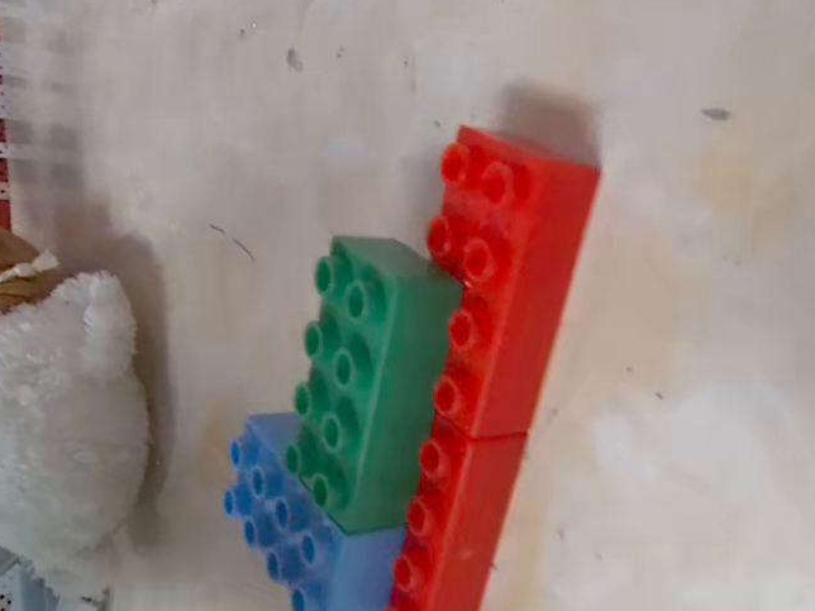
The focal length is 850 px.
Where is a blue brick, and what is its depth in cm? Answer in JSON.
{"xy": [330, 564], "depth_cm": 22.1}
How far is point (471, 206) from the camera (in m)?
0.203
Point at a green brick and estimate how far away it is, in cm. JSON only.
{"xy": [389, 301], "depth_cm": 19.7}
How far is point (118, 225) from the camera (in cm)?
45.2
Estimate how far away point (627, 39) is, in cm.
18.8
